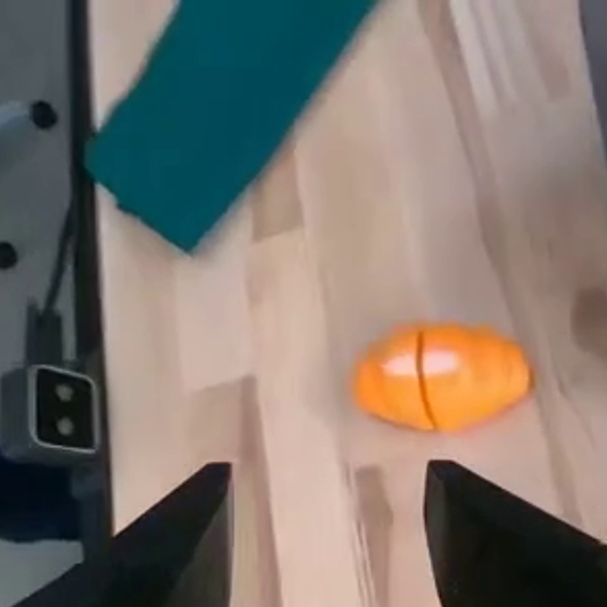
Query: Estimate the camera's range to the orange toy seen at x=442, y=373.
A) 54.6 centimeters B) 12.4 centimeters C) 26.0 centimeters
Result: C) 26.0 centimeters
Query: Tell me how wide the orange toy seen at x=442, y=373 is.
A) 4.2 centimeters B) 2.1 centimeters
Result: A) 4.2 centimeters
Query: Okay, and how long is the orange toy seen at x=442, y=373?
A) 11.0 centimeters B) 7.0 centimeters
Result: B) 7.0 centimeters
